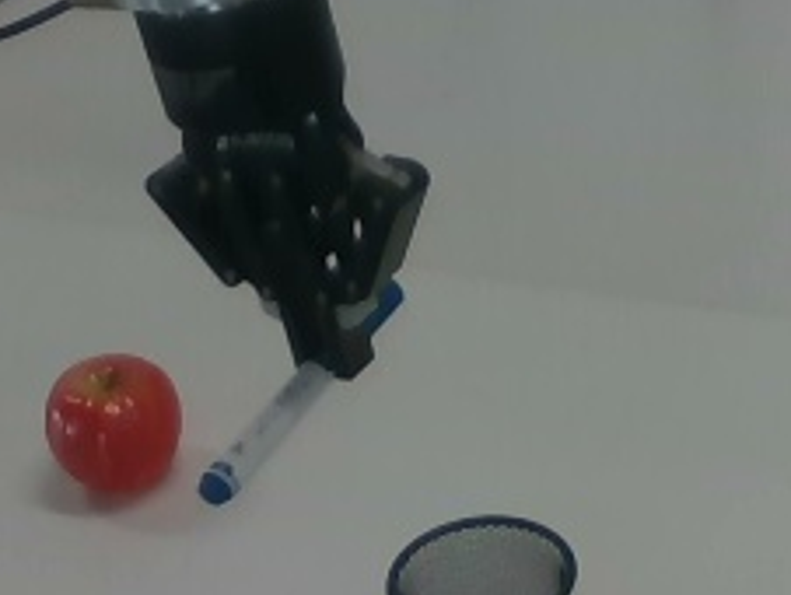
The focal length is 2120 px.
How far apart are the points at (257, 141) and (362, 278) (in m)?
0.069
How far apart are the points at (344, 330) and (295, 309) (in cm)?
2.4
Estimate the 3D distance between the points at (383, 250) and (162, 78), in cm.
10.9
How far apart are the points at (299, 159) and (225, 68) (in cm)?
5.4
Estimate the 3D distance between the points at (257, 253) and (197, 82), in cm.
9.0
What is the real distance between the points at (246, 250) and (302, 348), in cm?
5.2
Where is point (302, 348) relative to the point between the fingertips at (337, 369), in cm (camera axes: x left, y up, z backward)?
1.4, 0.9, 1.1
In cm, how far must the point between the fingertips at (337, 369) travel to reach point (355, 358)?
2.1
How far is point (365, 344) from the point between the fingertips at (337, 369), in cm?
2.3
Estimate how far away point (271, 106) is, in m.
0.812
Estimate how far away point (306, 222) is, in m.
0.850
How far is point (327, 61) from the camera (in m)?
0.824
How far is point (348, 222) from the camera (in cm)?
87.3
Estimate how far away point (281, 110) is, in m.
0.814
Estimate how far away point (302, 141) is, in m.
0.833
